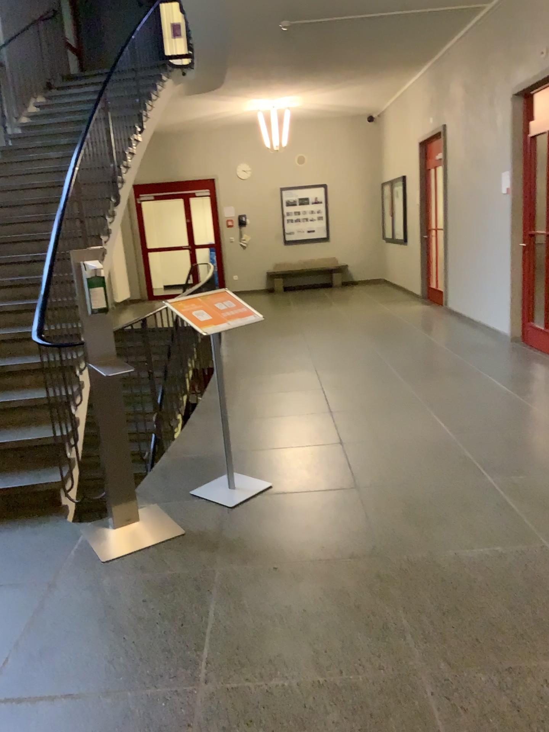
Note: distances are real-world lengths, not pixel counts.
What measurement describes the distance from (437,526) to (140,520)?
1.42m

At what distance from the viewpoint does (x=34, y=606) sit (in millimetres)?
2379

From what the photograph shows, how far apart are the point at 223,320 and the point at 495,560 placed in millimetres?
1613

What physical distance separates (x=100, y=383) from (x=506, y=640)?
6.20 ft

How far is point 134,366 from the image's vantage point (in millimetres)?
3902

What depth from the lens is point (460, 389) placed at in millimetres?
4781

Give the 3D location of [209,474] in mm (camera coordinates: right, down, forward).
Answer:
(-374, 676, 3529)

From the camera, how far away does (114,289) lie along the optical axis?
274cm

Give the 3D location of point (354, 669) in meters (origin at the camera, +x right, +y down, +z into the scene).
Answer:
(0.26, 0.98, 1.92)

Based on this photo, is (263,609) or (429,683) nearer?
(429,683)

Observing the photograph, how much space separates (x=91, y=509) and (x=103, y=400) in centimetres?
71

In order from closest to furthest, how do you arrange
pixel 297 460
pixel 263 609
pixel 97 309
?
pixel 263 609
pixel 97 309
pixel 297 460

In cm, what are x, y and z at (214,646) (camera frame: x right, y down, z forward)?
(-20, 98, 207)

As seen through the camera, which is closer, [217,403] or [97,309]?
[97,309]

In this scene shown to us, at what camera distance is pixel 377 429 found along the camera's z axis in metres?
4.09

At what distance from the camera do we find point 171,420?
4070mm

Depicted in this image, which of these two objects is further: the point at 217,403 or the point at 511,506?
the point at 217,403

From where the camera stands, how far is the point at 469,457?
3486mm

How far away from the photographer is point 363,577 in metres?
2.40

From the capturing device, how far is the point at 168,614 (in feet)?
7.41

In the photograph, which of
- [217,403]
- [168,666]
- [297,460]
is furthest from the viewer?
[217,403]

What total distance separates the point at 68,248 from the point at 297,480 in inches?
80.2

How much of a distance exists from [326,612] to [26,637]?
109cm
